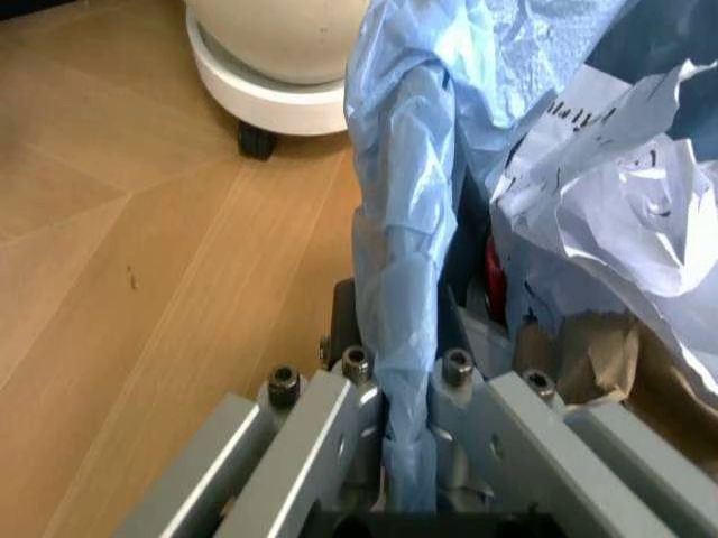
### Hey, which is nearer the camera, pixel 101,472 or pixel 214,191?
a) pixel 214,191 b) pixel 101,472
b) pixel 101,472

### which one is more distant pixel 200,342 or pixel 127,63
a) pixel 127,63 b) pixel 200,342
a) pixel 127,63

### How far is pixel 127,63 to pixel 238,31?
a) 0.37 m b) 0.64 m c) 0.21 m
a) 0.37 m

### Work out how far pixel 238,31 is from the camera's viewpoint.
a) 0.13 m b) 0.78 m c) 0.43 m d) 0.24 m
c) 0.43 m

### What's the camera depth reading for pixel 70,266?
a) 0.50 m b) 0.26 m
a) 0.50 m

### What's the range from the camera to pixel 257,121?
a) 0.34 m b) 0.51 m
b) 0.51 m

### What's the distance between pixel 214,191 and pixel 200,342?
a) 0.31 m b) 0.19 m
b) 0.19 m

